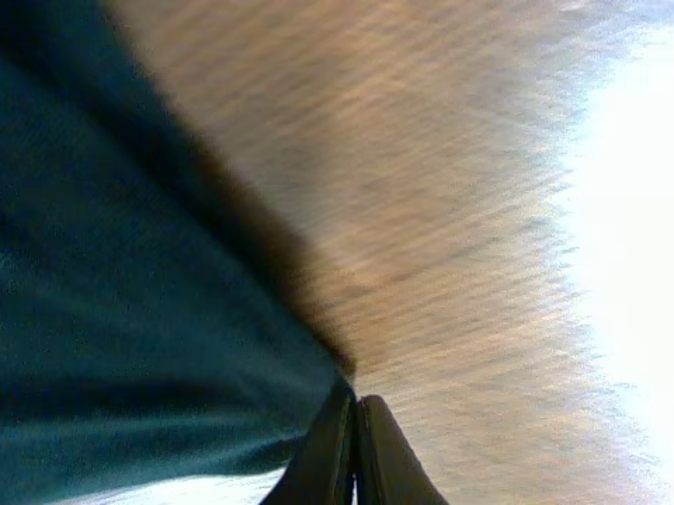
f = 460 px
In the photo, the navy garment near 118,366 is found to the left of the gripper.
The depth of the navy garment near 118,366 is 4.1 inches.
